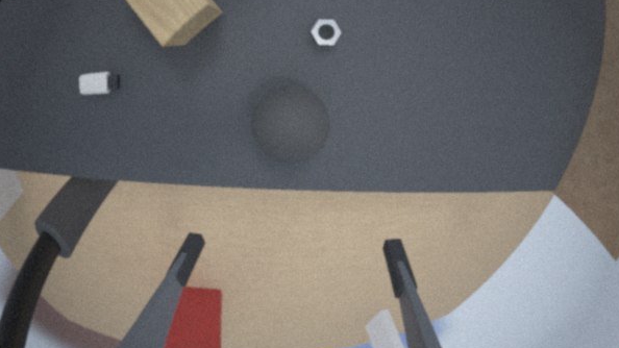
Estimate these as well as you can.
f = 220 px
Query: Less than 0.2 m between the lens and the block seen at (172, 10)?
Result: Yes.
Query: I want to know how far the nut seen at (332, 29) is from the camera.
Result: 0.143 m.
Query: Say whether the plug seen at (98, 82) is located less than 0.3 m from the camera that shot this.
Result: Yes.
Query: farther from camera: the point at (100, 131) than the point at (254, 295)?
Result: No.
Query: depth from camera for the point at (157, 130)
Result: 0.164 m.
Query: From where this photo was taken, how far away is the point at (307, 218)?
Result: 1.165 m.
